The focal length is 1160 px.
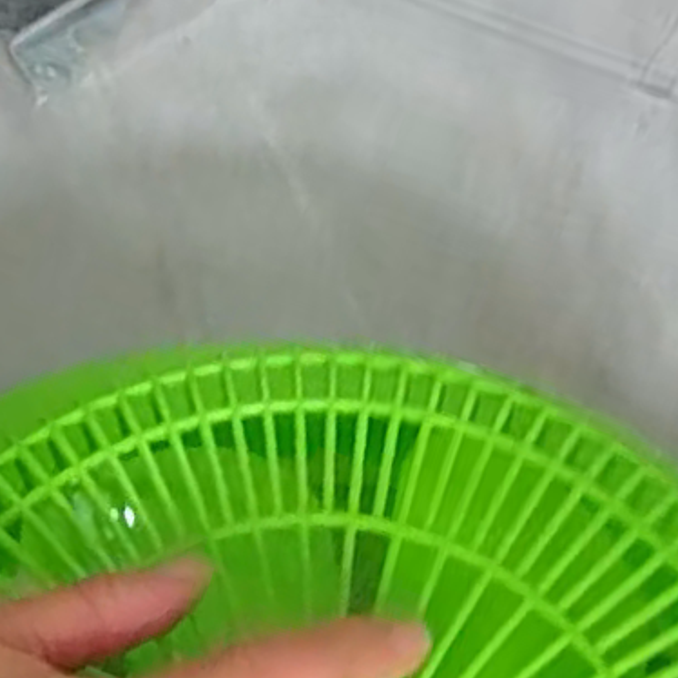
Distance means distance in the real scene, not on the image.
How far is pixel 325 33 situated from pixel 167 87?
73 millimetres

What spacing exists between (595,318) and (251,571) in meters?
0.222

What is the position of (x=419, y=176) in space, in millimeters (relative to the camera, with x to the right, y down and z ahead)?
(34, -68, 485)

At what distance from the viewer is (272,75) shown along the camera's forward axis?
1.623 feet

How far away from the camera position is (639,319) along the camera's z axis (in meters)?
0.460

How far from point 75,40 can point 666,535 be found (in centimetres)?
32.9

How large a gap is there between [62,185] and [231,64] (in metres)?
0.089

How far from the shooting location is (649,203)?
477 millimetres

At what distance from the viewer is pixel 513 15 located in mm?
505

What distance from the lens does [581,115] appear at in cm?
48.8

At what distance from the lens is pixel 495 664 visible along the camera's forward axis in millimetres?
271

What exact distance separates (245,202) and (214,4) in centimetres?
9.0

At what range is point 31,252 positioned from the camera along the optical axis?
47.0 centimetres

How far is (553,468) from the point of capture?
0.294m

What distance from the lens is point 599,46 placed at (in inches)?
19.64

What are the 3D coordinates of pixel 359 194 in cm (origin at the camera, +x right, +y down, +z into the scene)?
(0.9, -6.0, 48.4)

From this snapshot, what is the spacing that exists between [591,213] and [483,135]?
56 mm

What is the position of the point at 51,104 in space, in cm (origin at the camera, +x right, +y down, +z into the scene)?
(-12.2, -9.9, 48.6)
